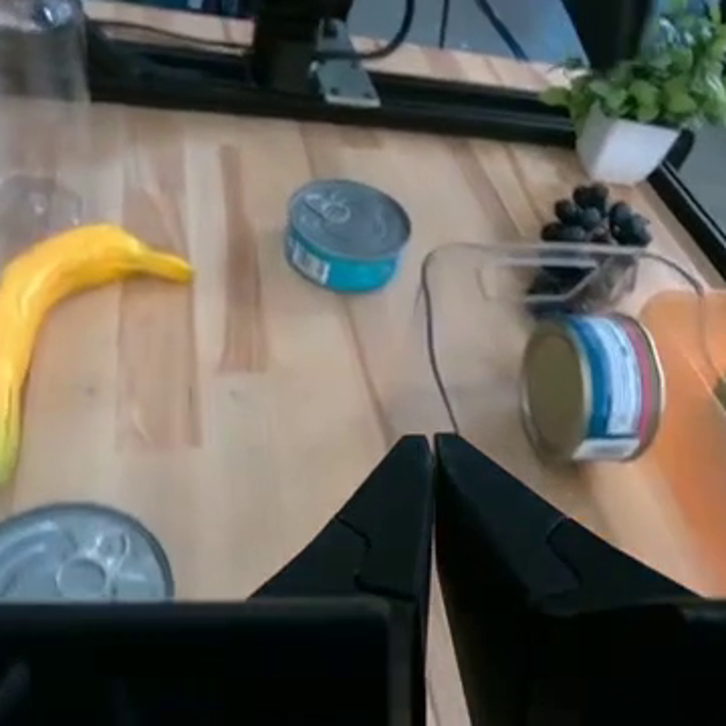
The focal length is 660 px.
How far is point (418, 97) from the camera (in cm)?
63.0
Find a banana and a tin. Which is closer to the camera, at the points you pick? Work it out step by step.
Banana: at (95, 253), depth: about 37.8 cm
Tin: at (347, 220), depth: about 44.7 cm
Comparison: 37.8 < 44.7
Closer: banana
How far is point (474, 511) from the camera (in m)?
0.077
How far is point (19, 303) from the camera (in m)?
0.333
